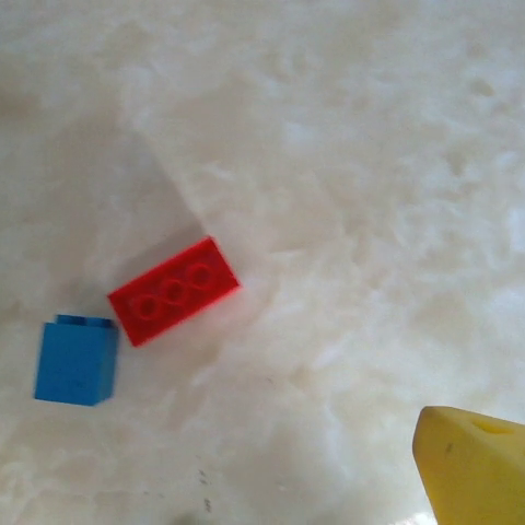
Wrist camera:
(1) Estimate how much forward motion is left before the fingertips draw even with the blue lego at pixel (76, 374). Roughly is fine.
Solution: Around 0.10m.
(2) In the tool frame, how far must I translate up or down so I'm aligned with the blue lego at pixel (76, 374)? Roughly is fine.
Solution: Down: 0.07m.
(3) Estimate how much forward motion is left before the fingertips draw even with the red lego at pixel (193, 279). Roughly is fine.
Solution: Around 0.13m.
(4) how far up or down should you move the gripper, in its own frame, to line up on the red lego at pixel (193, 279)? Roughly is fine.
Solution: Down: 0.03m.
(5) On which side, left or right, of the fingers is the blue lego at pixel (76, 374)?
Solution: Left.
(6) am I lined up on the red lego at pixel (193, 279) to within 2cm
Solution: Nope.
